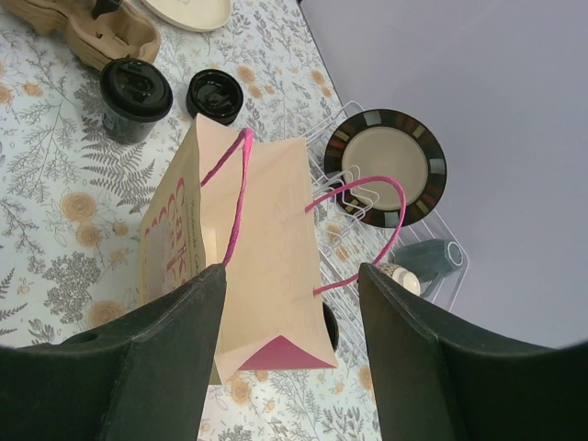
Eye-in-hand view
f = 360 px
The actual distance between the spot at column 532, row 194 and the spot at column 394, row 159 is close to 25 cm.
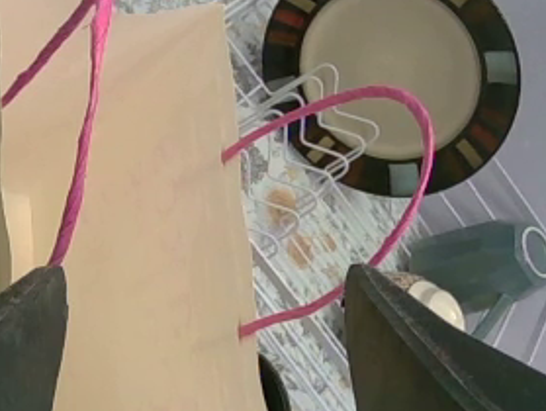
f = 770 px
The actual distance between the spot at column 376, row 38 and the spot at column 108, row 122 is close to 40 cm.
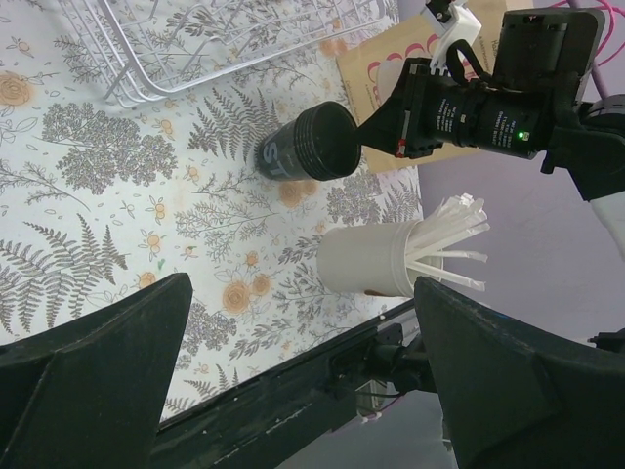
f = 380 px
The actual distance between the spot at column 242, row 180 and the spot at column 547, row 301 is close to 61 cm.
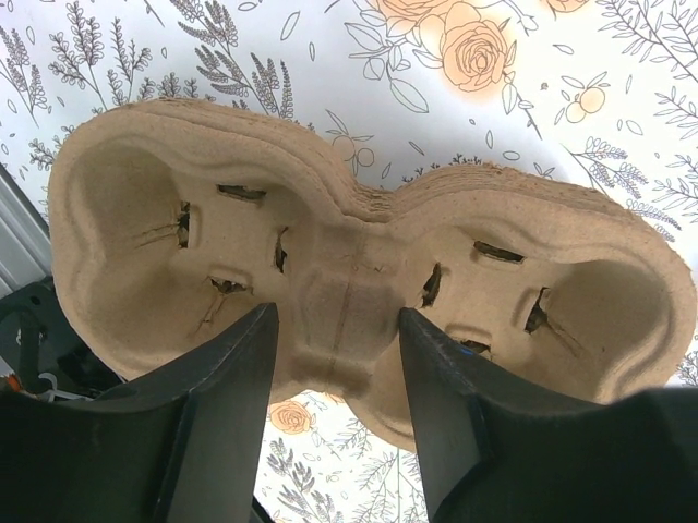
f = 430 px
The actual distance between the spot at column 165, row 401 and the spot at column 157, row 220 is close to 12 cm.
